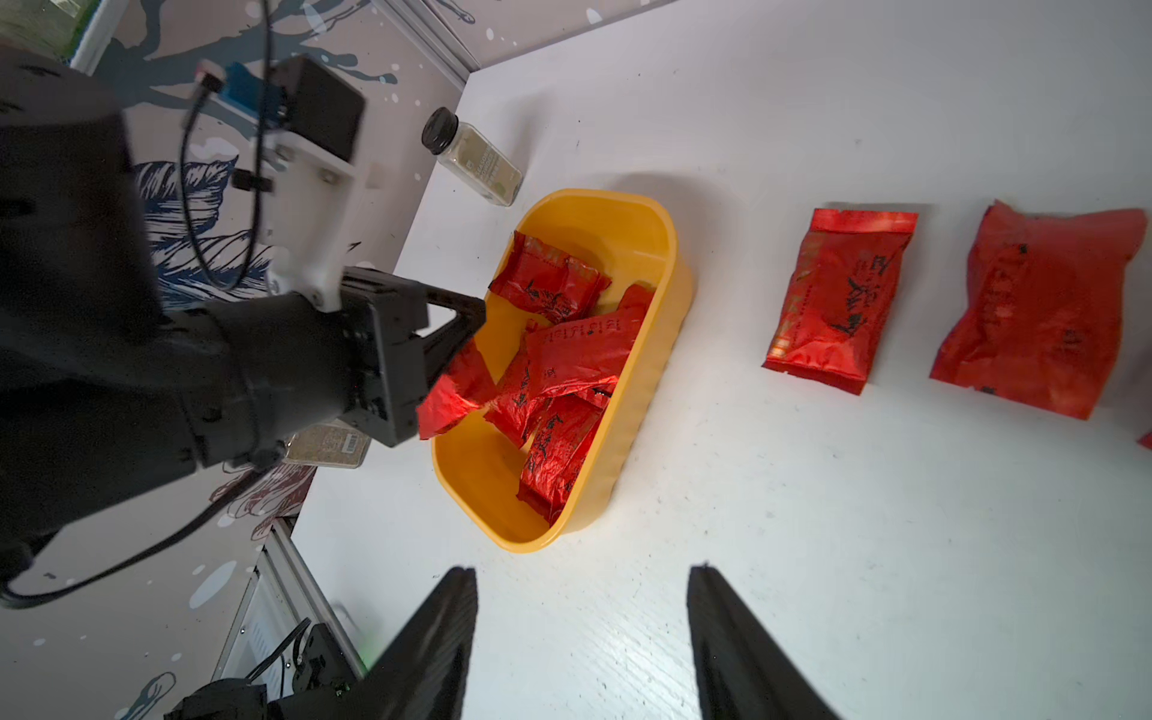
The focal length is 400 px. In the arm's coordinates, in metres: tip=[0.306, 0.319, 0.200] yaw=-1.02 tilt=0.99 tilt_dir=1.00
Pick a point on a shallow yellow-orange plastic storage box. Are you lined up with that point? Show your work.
Shallow yellow-orange plastic storage box: at (614, 228)
Going straight down, the gripper lands at: (755, 556)
Gap right in the picture ≈ -0.067 m
Gap up in the picture ≈ 0.228 m
Picture right, in the arm's axes = (cos(yaw), sin(yaw)) = (cos(-1.02), sin(-1.02)) = (0.523, -0.852)
Picture up, in the arm's axes = (-sin(yaw), cos(yaw)) = (0.852, 0.523)
Move = gap right · picture right + gap up · picture up = -0.067 · (0.523, -0.852) + 0.228 · (0.852, 0.523) = (0.159, 0.176) m
New position = tip + move = (0.306, 0.319) + (0.159, 0.176) = (0.465, 0.495) m
Length of the move = √(0.159² + 0.176²) = 0.237 m
Lined up (within 0.02 m)? 0.237 ≥ 0.02, so no
